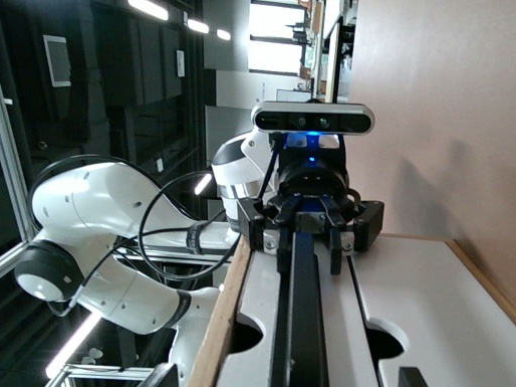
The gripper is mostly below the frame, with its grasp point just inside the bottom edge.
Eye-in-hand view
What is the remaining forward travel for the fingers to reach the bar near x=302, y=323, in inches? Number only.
0.4
